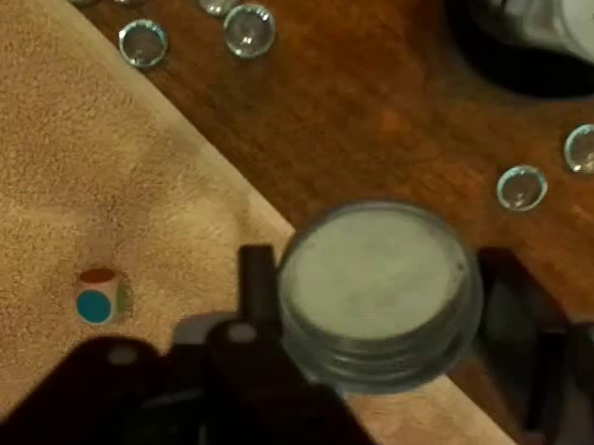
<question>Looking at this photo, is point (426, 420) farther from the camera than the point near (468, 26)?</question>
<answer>Yes</answer>
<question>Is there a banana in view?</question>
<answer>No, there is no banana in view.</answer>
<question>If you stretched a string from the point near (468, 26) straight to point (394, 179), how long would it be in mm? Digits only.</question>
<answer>78</answer>
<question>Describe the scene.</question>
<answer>A dark gripper is around a round, clear-sided object with a pale top, above a brown wooden surface partly covered by a tan cloth. Several clear glass beads lie on the wood, and a small cube with coloured dots sits on the cloth. Part of a black and pale object shows in the top right corner.</answer>
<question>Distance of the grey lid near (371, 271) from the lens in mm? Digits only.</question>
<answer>175</answer>
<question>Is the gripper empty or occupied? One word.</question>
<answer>Occupied</answer>
